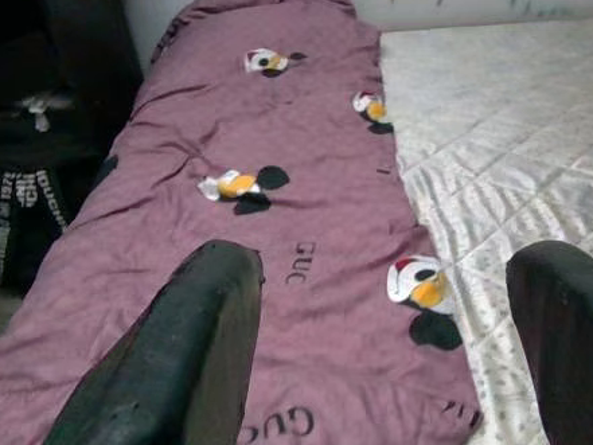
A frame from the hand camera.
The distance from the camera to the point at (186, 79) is 1100 millimeters.
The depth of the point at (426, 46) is 1249 millimeters.
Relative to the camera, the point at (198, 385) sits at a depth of 65 millimeters.
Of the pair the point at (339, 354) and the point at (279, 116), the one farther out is the point at (279, 116).
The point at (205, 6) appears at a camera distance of 1297 millimeters.
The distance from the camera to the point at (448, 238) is 684 millimeters.
